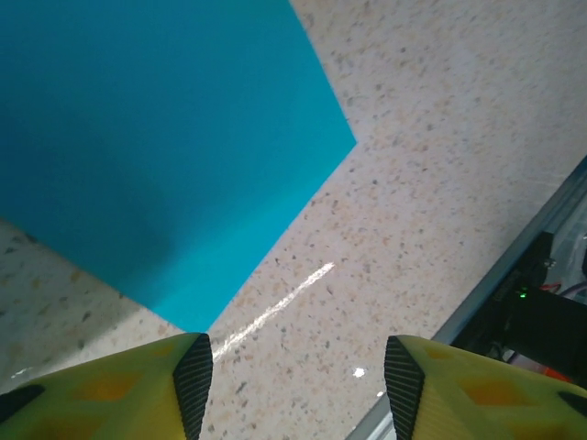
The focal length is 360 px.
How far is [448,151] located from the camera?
19.8 centimetres

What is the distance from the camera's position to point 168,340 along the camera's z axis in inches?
3.26

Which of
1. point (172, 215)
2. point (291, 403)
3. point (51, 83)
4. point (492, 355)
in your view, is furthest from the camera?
point (492, 355)

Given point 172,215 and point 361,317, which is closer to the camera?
point 172,215

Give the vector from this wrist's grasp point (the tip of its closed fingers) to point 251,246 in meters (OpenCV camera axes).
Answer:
(-0.016, -0.025, 0.032)

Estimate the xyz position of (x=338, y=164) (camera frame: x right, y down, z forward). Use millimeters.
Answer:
(18, -22, 143)

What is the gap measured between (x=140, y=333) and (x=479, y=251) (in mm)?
249

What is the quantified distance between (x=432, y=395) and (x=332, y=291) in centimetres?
10.0

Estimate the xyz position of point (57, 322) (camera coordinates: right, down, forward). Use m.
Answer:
(-0.060, 0.026, 0.090)

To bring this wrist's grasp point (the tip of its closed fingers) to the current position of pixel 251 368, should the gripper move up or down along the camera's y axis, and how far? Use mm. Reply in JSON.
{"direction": "down", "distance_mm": 25}

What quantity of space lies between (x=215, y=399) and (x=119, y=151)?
3.79 inches

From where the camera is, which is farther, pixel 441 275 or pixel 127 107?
pixel 441 275

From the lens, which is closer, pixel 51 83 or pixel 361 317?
pixel 51 83

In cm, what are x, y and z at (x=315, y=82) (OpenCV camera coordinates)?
(0.8, -4.8, 12.4)

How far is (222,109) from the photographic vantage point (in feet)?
0.342

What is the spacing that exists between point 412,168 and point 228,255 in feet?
0.352

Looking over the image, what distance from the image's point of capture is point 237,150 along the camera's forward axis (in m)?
0.111

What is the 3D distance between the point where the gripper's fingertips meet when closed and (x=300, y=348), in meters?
0.070

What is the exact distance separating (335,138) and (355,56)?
3.1 cm

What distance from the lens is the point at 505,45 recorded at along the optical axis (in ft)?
0.687

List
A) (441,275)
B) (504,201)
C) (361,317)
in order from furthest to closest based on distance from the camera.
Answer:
(504,201) → (441,275) → (361,317)

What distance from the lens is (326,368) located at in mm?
176

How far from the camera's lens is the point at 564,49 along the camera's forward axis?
0.275m

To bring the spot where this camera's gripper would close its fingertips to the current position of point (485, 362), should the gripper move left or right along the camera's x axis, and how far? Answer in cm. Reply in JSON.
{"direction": "right", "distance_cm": 3.8}

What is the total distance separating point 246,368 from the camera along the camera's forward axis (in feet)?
0.459

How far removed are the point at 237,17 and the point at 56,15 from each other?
0.045 m

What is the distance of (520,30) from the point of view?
21.7 cm
